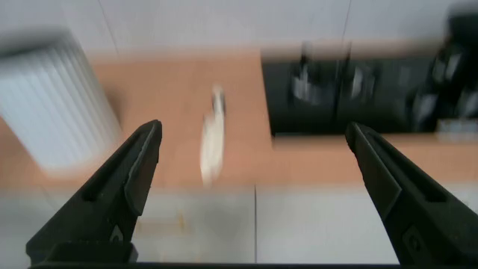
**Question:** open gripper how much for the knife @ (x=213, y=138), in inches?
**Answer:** 1.9 in

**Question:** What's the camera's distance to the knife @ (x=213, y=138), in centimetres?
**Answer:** 46.6 cm

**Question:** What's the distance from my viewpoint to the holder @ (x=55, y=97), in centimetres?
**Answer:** 37.3 cm

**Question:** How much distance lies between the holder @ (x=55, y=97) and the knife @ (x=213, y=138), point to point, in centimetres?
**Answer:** 26.0 cm

